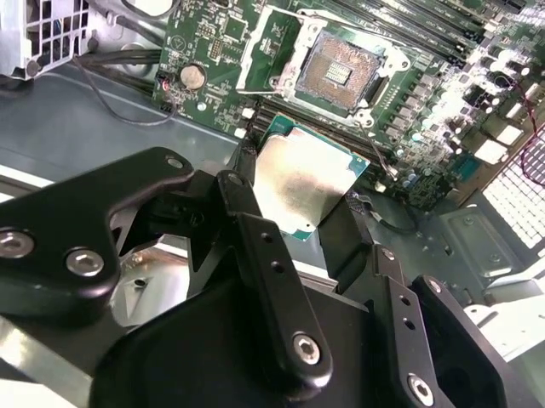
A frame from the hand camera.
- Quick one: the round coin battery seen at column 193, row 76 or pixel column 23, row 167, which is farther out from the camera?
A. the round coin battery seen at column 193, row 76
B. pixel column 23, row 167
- A
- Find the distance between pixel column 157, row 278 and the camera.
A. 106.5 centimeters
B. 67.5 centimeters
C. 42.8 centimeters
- C
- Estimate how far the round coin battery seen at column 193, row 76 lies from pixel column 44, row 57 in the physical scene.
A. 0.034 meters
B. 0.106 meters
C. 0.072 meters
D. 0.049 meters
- B
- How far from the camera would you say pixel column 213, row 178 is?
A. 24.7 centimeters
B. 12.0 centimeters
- B
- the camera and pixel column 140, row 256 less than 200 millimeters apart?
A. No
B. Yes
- A
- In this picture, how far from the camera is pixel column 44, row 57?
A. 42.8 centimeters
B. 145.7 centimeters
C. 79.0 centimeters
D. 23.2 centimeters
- D
